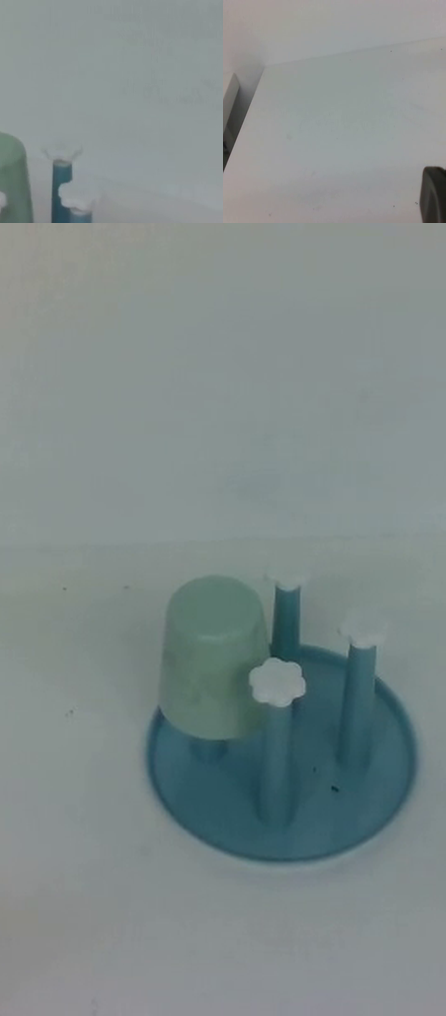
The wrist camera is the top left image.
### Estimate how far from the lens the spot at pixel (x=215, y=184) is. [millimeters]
I'd say 614 mm.

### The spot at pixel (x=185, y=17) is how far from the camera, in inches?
It's roughly 21.7 in from the lens.

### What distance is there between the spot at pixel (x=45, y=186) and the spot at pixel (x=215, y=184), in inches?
The distance is about 6.8 in.

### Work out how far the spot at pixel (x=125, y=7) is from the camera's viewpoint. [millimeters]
Somewhere near 572 mm.

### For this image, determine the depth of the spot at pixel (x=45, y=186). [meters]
About 0.641 m.

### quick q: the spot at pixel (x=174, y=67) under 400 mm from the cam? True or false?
False.

